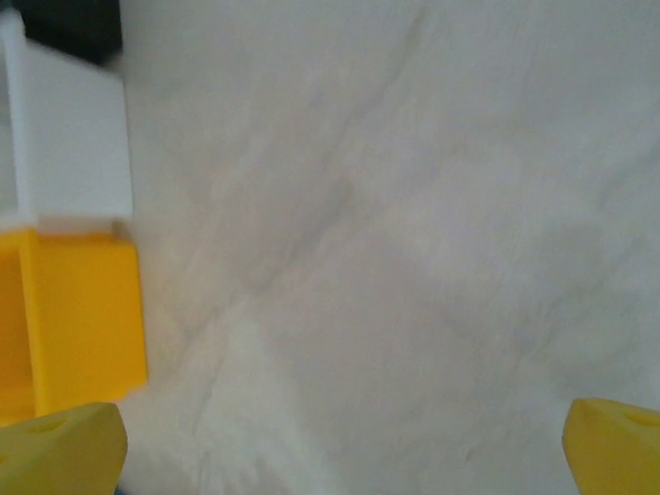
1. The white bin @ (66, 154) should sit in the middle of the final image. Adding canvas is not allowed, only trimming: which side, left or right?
right
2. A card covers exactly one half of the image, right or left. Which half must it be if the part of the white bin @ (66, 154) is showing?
right
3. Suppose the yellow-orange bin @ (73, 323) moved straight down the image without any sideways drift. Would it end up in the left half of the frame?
yes
